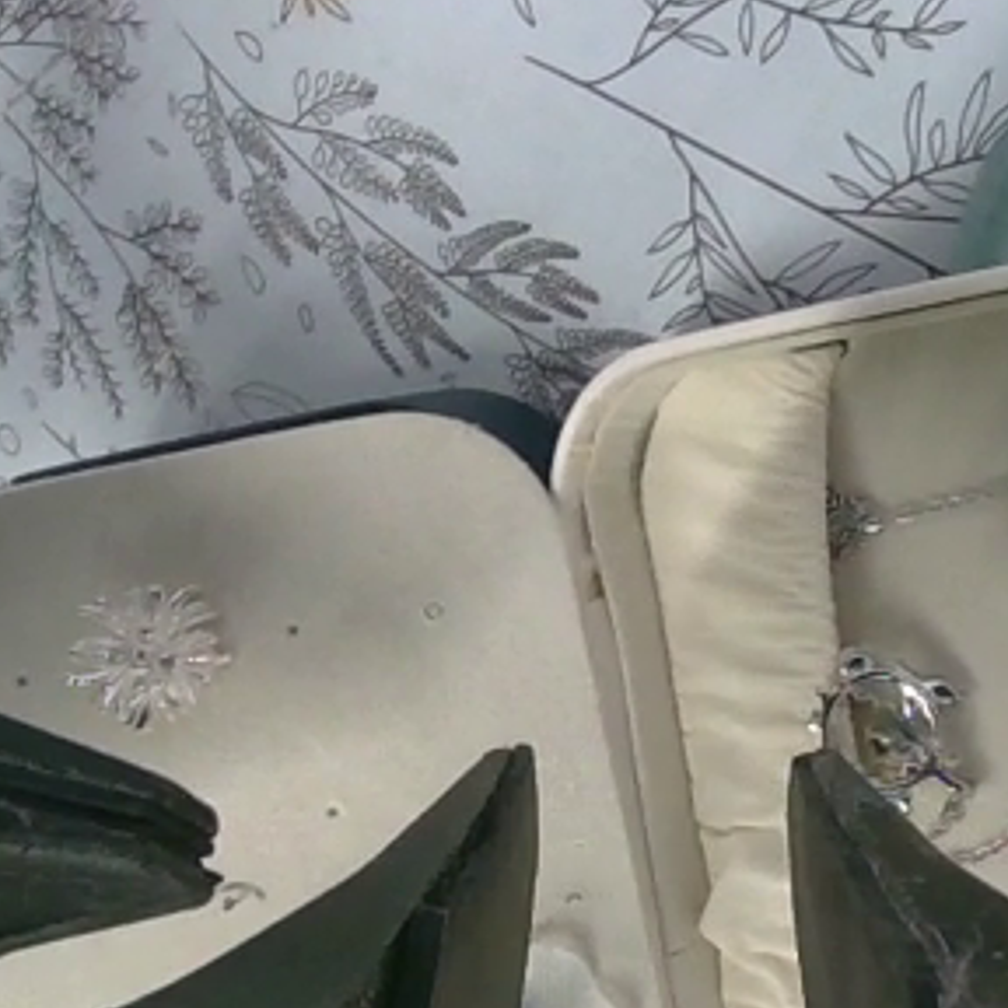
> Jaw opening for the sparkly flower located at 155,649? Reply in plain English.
Close to 0.020 m.
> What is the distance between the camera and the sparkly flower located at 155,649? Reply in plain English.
Estimated at 0.189 m.
